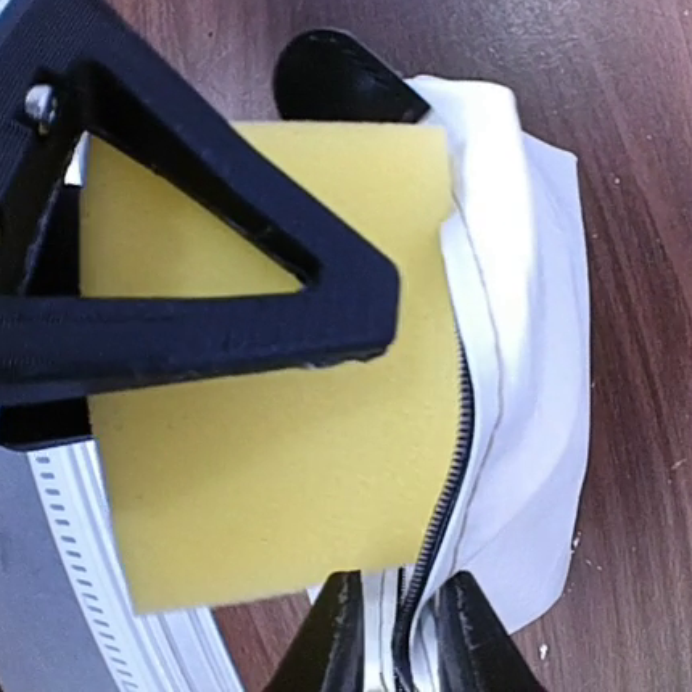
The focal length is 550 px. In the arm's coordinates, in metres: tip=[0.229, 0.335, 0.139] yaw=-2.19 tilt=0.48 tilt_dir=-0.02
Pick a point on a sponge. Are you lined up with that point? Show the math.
Sponge: pixel (263, 483)
Spot straight below the gripper: (402, 589)
Offset right in the image ≈ -0.022 m
Offset up in the image ≈ 0.022 m
Image right, in the arm's axes = (cos(yaw), sin(yaw)) = (cos(-2.19), sin(-2.19)) = (-0.580, -0.814)
Image up, in the arm's axes = (-sin(yaw), cos(yaw)) = (0.814, -0.580)
Move = offset right · image right + offset up · image up = -0.022 · (-0.580, -0.814) + 0.022 · (0.814, -0.580) = (0.031, 0.005) m
New position = tip + move = (0.229, 0.335) + (0.031, 0.005) = (0.260, 0.340) m
Distance to move = √(0.031² + 0.005²) = 0.031 m
Lined up (within 0.02 m)? 0.031 ≥ 0.02, so no
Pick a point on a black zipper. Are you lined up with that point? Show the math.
Black zipper: pixel (459, 465)
Spot straight below the gripper: (402, 589)
Offset right in the image ≈ 0.009 m
Offset up in the image ≈ 0.024 m
Image right, in the arm's axes = (cos(yaw), sin(yaw)) = (cos(-2.19), sin(-2.19)) = (-0.580, -0.814)
Image up, in the arm's axes = (-sin(yaw), cos(yaw)) = (0.814, -0.580)
Move = offset right · image right + offset up · image up = 0.009 · (-0.580, -0.814) + 0.024 · (0.814, -0.580) = (0.014, -0.021) m
New position = tip + move = (0.229, 0.335) + (0.014, -0.021) = (0.243, 0.314) m
Distance to move = √(0.014² + (-0.021)²) = 0.025 m
Lined up (within 0.02 m)? 0.025 ≥ 0.02, so no
